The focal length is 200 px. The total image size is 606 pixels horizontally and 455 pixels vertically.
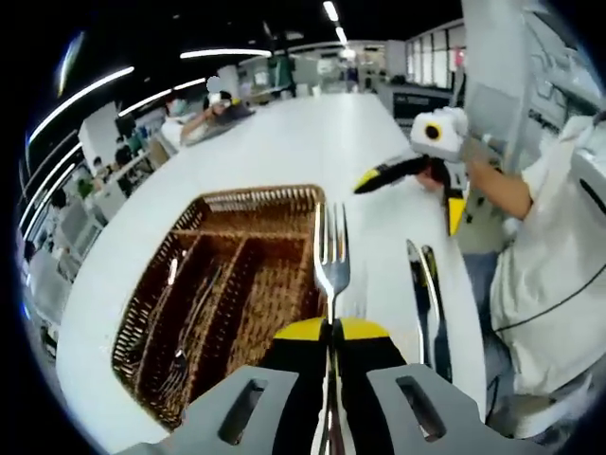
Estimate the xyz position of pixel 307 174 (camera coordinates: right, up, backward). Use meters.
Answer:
(-0.031, 0.124, -0.410)

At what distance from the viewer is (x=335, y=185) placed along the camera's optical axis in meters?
0.369

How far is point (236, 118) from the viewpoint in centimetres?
109.5

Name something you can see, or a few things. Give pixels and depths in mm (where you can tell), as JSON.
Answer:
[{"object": "white shirt", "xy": [554, 265]}, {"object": "brown wicker tray", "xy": [256, 195], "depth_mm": 313}, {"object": "silver fork", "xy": [331, 248]}]

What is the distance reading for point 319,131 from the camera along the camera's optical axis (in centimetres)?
61.8

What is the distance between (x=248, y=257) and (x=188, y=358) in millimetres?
156

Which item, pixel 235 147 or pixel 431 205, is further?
pixel 235 147

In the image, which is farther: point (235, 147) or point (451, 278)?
point (235, 147)

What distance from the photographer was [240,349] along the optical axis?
17.8cm

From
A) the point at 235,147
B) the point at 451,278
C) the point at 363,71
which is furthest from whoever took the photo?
the point at 363,71

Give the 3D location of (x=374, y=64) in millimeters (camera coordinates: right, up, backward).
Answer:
(1220, 3928, -3325)

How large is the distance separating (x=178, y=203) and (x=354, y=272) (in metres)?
0.481

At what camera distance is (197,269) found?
0.241 meters

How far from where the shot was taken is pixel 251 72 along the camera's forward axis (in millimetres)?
3468

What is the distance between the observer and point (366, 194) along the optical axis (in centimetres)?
33.8

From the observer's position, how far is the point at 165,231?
353 mm

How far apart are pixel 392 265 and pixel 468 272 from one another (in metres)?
0.341

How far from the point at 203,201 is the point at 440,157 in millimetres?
416
